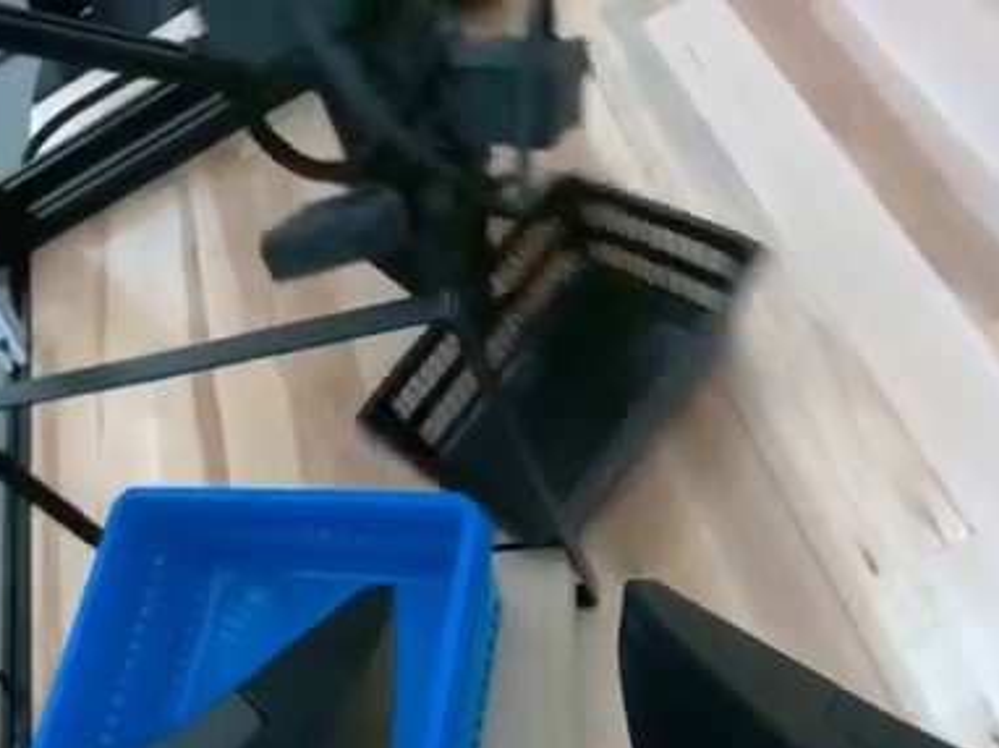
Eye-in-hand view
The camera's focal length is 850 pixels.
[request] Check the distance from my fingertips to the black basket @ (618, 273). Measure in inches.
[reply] 13.8
